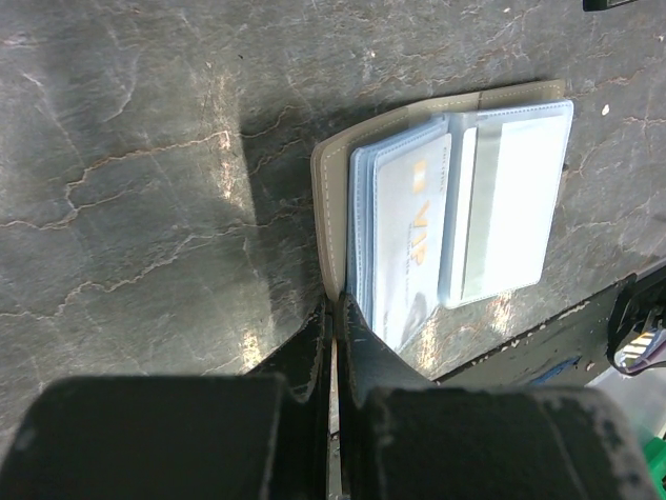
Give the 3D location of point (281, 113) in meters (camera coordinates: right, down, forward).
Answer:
(-0.017, -0.045, 0.136)

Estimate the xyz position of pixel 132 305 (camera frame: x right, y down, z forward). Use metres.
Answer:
(-0.065, 0.018, 0.134)

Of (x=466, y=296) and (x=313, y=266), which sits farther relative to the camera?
(x=466, y=296)

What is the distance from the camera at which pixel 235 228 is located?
143 mm

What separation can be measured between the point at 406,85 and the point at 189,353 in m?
0.130

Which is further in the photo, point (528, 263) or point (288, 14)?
point (528, 263)

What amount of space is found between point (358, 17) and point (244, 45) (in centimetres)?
4.1

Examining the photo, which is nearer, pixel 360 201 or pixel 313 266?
pixel 360 201

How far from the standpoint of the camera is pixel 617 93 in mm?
237

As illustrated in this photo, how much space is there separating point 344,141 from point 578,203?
0.208 metres

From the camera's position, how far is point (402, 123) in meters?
0.150

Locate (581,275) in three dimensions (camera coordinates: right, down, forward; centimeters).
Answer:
(18.9, 1.9, 30.7)

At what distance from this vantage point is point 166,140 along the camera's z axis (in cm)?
12.1

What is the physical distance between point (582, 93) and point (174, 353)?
239mm

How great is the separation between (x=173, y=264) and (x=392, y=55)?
107 mm

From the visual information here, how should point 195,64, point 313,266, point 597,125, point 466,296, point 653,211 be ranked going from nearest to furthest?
1. point 195,64
2. point 313,266
3. point 466,296
4. point 597,125
5. point 653,211

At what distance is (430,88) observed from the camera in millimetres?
164

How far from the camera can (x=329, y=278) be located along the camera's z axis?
0.138 metres

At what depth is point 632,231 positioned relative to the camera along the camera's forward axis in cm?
32.8

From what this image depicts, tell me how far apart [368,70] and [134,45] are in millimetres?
76

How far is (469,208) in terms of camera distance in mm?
179

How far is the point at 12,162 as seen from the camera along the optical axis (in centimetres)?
10.4

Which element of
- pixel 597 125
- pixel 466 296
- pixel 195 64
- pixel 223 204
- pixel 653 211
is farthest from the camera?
pixel 653 211
